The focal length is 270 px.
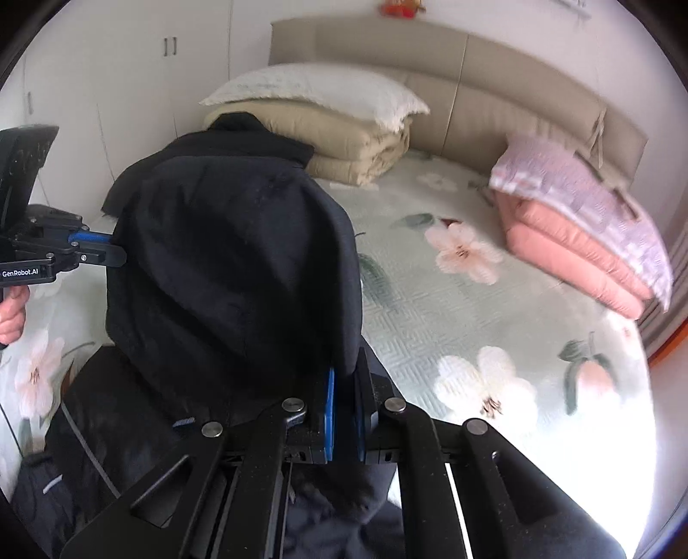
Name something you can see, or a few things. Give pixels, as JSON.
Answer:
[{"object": "garment", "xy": [232, 267]}]

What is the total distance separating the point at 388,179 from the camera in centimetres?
73.7

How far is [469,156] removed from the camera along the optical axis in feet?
2.880

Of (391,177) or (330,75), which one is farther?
(391,177)

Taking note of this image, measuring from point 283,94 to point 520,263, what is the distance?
0.767 m

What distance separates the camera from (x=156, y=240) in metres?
0.125

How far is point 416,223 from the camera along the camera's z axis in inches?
23.34

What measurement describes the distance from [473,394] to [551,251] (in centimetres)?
44.4

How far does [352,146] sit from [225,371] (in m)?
0.611

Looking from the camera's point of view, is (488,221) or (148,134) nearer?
(488,221)

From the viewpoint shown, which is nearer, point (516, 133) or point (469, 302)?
point (469, 302)

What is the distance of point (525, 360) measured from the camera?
1.205 feet

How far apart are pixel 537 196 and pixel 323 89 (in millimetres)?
592

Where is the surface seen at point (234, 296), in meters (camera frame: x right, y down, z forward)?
(-0.056, 0.005, 0.130)

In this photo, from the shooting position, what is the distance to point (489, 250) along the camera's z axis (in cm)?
56.1

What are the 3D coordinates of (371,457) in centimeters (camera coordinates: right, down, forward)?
(0.8, 5.0, 6.5)

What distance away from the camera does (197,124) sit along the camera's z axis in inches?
48.53

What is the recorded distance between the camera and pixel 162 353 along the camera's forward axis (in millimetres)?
135
